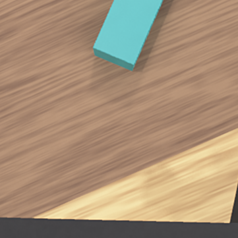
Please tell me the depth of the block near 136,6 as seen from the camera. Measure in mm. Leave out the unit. 362
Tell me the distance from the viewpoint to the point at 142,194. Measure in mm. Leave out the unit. 392
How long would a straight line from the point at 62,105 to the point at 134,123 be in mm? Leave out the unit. 82
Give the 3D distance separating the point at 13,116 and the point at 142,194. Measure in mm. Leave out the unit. 166
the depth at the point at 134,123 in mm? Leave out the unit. 393
